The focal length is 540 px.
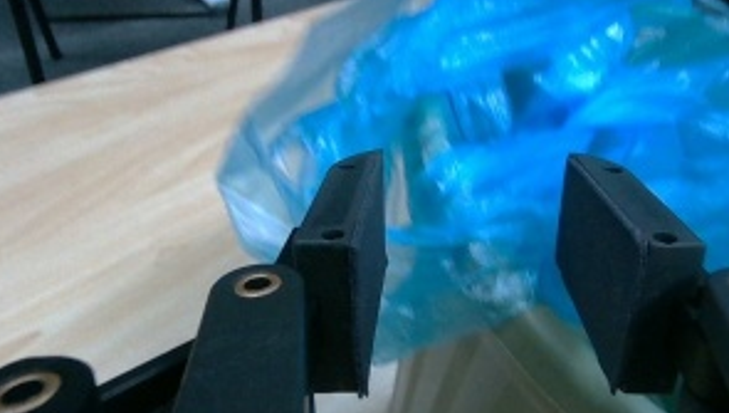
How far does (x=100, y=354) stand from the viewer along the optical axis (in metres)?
0.291

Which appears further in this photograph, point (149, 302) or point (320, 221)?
point (149, 302)

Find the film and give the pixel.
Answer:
[594,119]

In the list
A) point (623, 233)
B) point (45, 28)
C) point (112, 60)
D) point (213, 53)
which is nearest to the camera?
point (623, 233)

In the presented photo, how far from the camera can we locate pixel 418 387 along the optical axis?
20.5 centimetres

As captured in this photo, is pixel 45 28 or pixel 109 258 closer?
pixel 109 258

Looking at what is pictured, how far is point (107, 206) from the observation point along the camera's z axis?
0.355 m

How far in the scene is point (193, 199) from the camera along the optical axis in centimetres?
36.8

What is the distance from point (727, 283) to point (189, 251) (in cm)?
31.5

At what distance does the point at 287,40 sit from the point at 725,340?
1.661 ft

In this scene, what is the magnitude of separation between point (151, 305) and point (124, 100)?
18.9 cm

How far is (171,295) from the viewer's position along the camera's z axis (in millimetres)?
318

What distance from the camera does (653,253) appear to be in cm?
6.8

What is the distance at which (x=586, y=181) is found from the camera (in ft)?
0.284

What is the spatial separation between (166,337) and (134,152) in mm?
150

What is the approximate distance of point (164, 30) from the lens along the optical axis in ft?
5.117

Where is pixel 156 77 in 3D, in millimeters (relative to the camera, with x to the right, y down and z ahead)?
(-167, -105, 451)

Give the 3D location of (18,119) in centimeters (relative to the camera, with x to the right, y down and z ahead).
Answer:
(-23.8, -6.1, 39.6)
